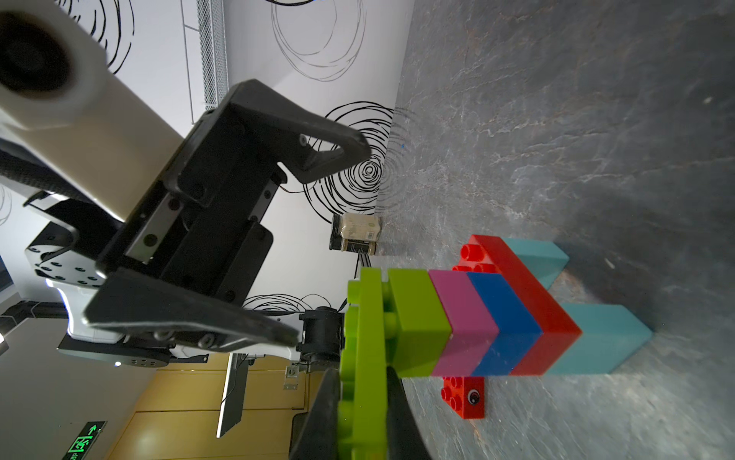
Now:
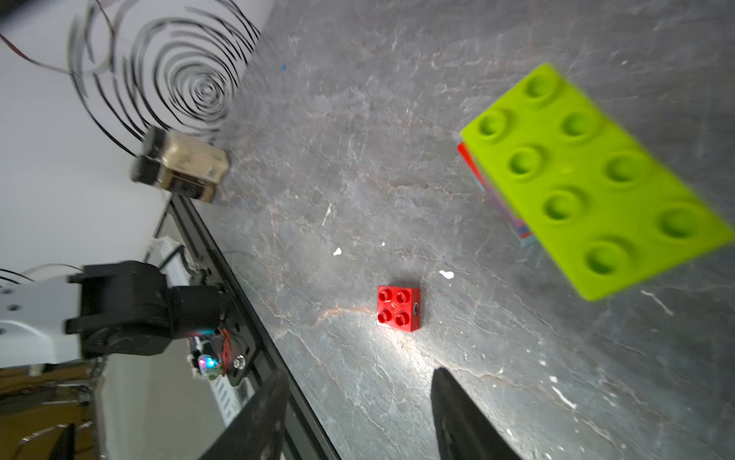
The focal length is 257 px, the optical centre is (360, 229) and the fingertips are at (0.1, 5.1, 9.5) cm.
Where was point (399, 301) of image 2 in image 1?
[453, 385]
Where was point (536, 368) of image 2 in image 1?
out of view
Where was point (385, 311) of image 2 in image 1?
[445, 390]
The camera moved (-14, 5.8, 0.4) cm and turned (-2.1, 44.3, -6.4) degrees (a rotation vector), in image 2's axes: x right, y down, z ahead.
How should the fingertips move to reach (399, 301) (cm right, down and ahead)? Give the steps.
In image 1: (453, 385)
Lens distortion: small
Without the rotation = (453, 385) rotated by (2.1, -44.3, 6.4) degrees = (225, 379)
Disparity in x = 225 - 399 = -174 px
Pixels from centre = 225 - 360 = -135 px
Depth = (focal length * move right - pixels from centre * move ahead) / disparity = (257 * (-14) - (-135) * 0.4) / (-174) = (-3598 - (-54)) / (-174) = -3544 / (-174) = 20.4 cm
Right of the camera: about 3.1 cm
Down from the camera: about 5.4 cm
Offset = (right, down, depth) - fingertips = (3.1, 5.4, 20.4) - (0.1, 5.1, 9.5) = (3.0, 0.3, 10.9) cm
Between the fingers? no
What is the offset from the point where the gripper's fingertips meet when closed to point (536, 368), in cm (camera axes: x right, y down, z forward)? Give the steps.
In image 1: out of view, so can't triangulate
Depth by eye: about 16.9 cm
Right of the camera: about 11.6 cm
Down from the camera: about 8.5 cm
Offset = (right, down, depth) - fingertips = (11.6, 8.5, 16.9) - (0.1, 5.1, 9.5) = (11.5, 3.4, 7.4) cm
Between the fingers? no
